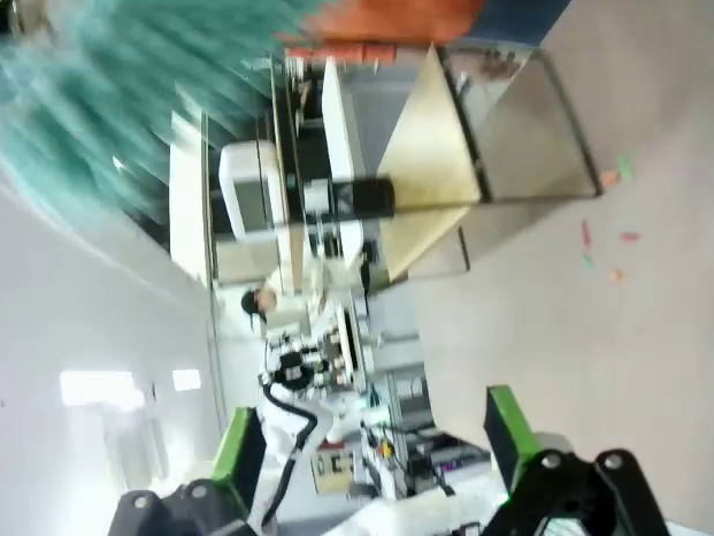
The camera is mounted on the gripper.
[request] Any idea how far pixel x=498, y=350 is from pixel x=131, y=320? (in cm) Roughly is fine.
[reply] ~314 cm.
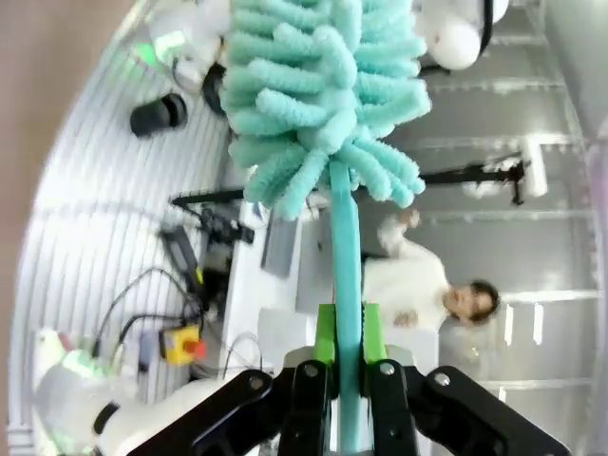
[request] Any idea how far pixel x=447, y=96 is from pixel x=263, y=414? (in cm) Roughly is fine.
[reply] ~312 cm.
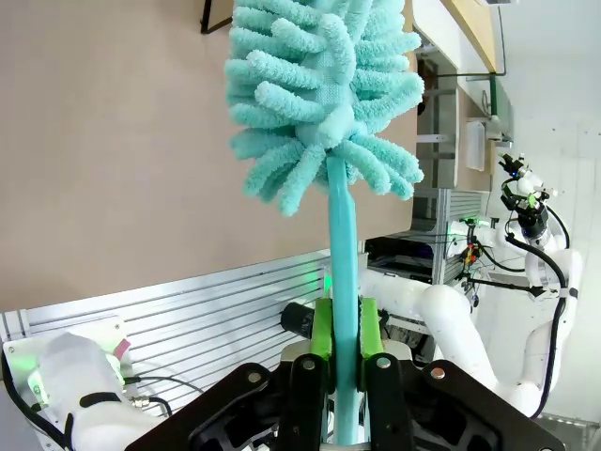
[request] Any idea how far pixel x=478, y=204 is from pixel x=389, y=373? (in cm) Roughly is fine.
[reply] ~280 cm.
